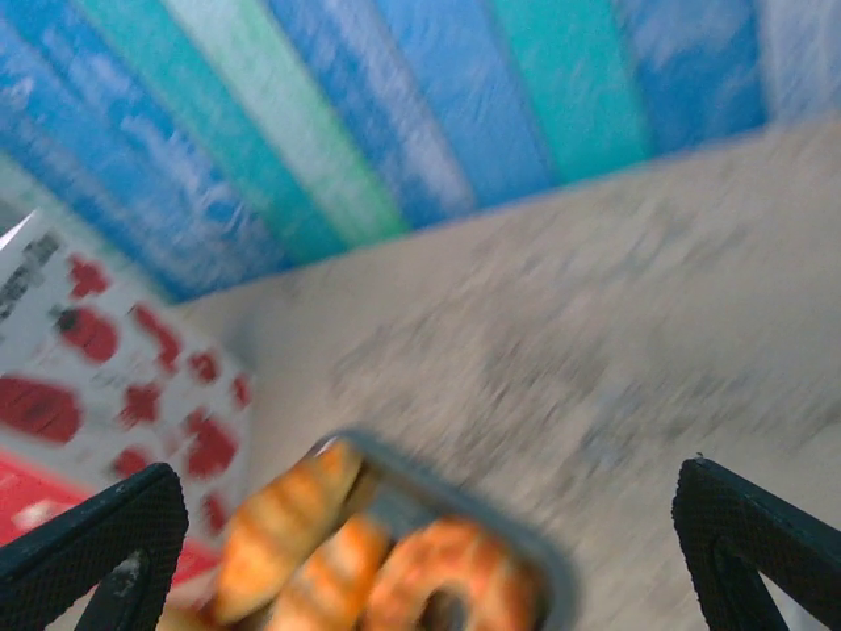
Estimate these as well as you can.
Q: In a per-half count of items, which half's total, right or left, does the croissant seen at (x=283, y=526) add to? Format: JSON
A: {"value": "left"}
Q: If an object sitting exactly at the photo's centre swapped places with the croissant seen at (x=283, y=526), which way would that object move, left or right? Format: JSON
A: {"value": "left"}
